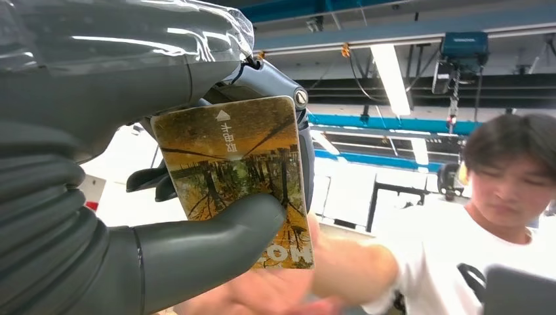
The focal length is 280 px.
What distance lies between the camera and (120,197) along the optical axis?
45.9cm

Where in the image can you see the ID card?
(236,177)
